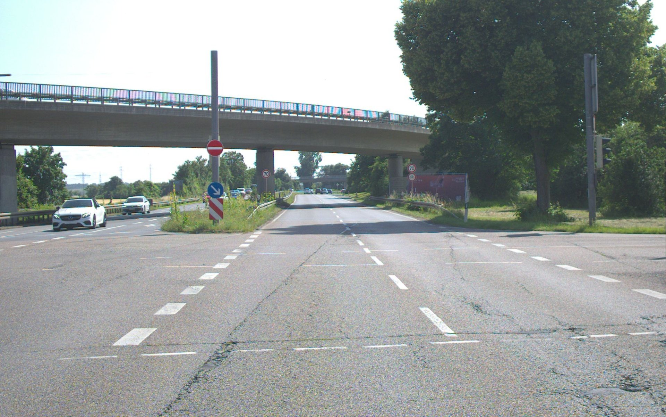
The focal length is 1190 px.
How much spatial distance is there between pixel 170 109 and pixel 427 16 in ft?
91.7

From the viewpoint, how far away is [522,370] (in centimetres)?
1004

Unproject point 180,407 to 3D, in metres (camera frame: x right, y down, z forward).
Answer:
(-1.06, 1.42, 8.38)

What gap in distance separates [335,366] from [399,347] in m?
1.35

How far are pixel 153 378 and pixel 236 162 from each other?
3314 centimetres

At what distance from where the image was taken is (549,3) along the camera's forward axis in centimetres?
5145

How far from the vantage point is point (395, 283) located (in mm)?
19175

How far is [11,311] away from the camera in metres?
14.9

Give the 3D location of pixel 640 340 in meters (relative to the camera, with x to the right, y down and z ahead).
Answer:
(3.11, 1.35, 11.94)

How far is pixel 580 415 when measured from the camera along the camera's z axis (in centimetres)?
797

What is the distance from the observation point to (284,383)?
933cm

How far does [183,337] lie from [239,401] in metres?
3.77

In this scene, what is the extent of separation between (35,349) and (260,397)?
3.48 meters

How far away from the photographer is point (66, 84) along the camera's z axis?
6912cm

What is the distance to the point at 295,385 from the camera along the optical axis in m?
9.29

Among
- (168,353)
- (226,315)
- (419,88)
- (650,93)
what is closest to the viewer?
(168,353)

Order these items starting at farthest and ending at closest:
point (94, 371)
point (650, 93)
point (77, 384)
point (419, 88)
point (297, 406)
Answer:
point (419, 88)
point (650, 93)
point (94, 371)
point (77, 384)
point (297, 406)

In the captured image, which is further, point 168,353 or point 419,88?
point 419,88

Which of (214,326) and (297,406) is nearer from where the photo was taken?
(297,406)

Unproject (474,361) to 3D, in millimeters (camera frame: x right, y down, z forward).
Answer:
(1291, 1397, 10677)

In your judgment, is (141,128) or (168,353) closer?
(168,353)

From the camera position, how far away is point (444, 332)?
41.3 feet

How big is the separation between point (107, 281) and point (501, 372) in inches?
441
